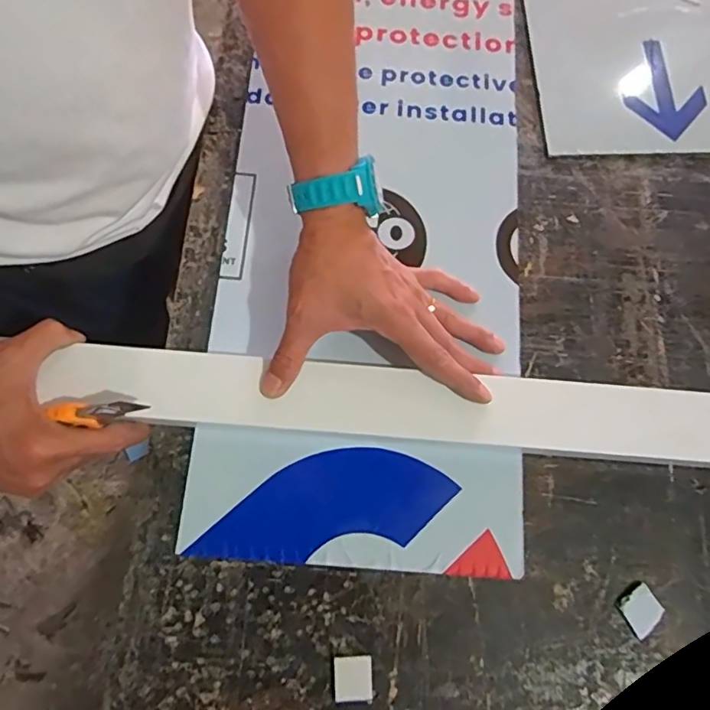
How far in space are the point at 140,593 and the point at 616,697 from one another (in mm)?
332

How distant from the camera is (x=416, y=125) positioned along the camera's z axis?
514 mm

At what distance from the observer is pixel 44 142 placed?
291 mm

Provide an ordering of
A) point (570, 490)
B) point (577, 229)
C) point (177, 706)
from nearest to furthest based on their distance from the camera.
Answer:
point (177, 706) → point (570, 490) → point (577, 229)

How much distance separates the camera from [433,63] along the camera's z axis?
53.4cm

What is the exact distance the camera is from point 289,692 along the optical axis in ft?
1.24

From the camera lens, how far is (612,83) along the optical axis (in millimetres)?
538

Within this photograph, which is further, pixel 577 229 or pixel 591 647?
pixel 577 229

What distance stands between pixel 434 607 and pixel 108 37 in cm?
39.0

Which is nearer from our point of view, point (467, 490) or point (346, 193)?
point (346, 193)

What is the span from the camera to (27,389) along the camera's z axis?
1.250 feet

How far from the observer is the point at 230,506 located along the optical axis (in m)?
0.41

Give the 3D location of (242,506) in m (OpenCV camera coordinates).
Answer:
(-0.082, 0.109, 0.411)

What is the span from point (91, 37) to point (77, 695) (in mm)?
1228

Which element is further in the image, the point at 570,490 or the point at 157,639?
the point at 570,490

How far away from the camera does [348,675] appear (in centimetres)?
37.9

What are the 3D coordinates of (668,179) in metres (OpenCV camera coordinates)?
(0.280, -0.157, 0.507)

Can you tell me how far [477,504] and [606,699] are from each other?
150mm

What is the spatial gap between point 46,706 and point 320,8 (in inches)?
50.60

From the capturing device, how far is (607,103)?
529 mm

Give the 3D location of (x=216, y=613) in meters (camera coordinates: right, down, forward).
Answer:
(-0.096, 0.178, 0.391)

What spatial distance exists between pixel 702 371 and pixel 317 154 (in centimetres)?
34.4

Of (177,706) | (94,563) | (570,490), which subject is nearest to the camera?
(177,706)
